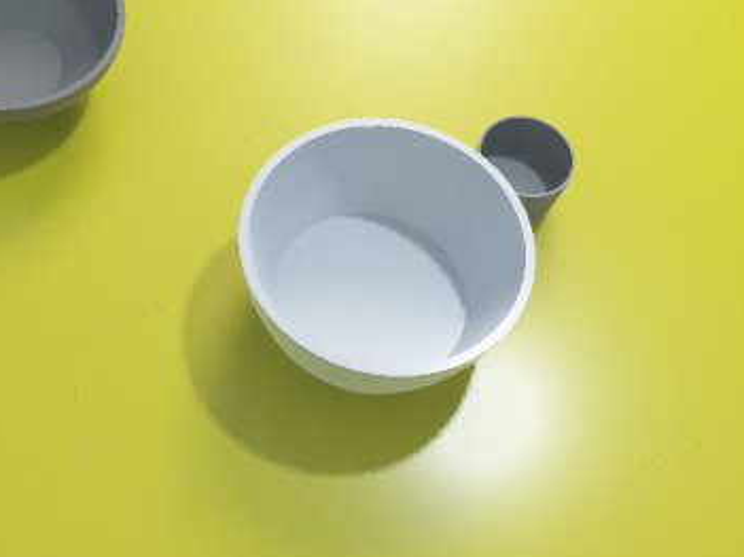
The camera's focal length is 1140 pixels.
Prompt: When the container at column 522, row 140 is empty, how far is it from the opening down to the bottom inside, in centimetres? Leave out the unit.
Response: 2.0

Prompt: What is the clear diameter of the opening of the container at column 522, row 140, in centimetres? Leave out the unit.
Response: 3.8

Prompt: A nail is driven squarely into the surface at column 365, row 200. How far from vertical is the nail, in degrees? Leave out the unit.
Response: 68

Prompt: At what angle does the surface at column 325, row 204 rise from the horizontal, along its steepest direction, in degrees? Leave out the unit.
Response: 68

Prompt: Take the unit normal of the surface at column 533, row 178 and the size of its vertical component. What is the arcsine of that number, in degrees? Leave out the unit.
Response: 90

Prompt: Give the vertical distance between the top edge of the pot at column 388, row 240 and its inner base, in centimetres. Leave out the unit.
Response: 4.3

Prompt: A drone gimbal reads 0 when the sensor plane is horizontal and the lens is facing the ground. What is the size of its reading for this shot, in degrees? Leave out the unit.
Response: 31

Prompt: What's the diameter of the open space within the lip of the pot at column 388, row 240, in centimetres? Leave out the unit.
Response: 10.4

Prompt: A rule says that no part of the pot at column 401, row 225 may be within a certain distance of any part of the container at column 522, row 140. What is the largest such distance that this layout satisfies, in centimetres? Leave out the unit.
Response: 1.2

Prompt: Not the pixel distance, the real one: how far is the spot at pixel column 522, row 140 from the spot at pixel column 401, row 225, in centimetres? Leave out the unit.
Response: 6.6

